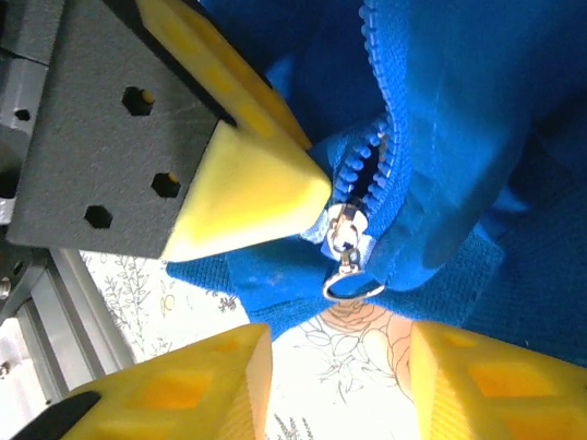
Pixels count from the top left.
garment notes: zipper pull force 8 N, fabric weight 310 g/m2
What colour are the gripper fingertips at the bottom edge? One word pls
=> Yellow
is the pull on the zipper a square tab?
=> No, it's a round ring.
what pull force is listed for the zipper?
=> The listed zipper pull force is 8 N.
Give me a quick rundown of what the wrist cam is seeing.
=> A garment with a zipper is lying on a white surface printed with line-drawn flowers and leaves. Yellow gripper fingers poke in from the bottom edge, and a dark plate with a yellow piece attached comes in from the upper left, next to the zipper.
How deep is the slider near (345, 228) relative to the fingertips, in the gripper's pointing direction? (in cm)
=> Around 2.5 centimetres
